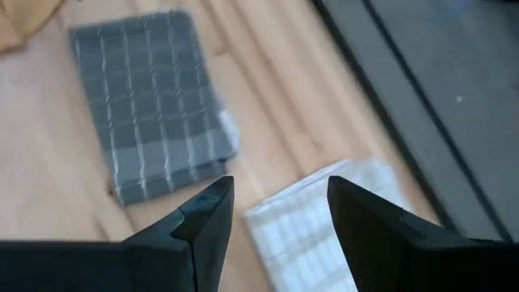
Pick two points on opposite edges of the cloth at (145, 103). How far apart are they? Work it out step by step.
Physical size ~ 15.8 cm
Opposite edges: (93, 119), (210, 84)
Apparent size = sqrt((210 - 93)**2 + (119 - 84)**2) = 122 px
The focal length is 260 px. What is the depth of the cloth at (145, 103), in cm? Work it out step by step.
Depth = focal length * physical size / apparent size = 260 * 15.8 / 122 = 33.7 cm
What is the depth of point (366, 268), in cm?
7.9
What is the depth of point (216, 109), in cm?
37.4
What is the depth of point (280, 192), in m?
0.391
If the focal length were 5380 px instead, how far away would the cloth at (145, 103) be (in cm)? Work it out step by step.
Depth = focal length * physical size / apparent size = 5380 * 15.8 / 122 = 696.8 cm
